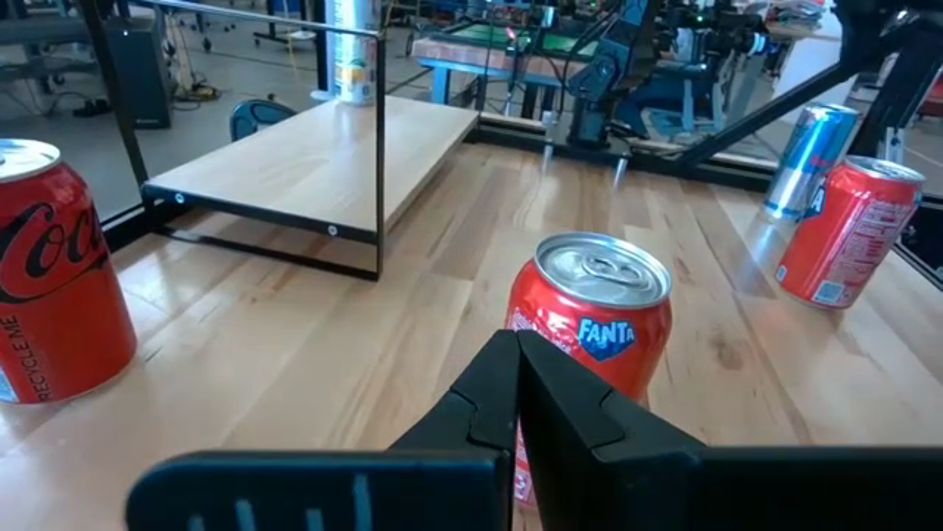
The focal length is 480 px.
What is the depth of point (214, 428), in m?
0.25
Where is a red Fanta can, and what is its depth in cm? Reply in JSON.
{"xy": [591, 289], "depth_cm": 17.5}
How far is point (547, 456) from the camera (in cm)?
7.9
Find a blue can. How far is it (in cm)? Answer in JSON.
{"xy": [822, 132], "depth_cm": 52.1}
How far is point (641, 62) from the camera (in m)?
0.63
